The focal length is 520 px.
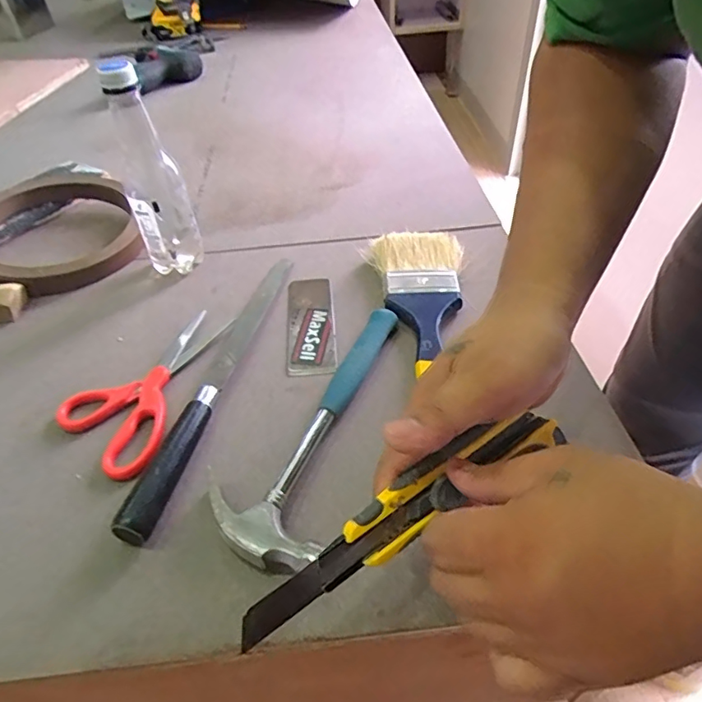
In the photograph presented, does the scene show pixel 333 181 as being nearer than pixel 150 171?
No

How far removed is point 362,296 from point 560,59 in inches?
9.86

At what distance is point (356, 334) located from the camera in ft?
1.55

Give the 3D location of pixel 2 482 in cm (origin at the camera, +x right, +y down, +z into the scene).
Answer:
(-25.3, 9.5, 37.7)

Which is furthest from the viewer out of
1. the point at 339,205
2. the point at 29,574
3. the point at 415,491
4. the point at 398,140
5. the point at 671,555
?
the point at 398,140

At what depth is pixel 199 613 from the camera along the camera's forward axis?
304 mm

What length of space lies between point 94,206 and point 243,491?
1.566ft

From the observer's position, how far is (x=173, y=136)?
2.568ft

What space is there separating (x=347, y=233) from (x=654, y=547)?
46.9cm

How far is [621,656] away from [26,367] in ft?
1.56

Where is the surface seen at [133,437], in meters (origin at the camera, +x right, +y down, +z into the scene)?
(-0.166, 0.066, 0.397)

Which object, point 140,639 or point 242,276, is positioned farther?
point 242,276

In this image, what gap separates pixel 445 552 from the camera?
23.0 cm

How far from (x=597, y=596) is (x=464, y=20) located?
98.53 inches

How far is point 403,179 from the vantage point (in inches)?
26.95

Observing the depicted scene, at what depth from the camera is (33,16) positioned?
1263 millimetres

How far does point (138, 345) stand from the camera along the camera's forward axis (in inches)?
18.78

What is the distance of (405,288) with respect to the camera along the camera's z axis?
19.31 inches

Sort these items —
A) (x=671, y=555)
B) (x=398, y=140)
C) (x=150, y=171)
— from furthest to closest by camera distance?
(x=398, y=140) → (x=150, y=171) → (x=671, y=555)

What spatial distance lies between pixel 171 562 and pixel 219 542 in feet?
0.10

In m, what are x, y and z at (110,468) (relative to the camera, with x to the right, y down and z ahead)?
(-0.172, 0.084, 0.372)

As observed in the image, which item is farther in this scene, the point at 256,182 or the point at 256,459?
the point at 256,182

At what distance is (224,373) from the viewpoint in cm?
43.2
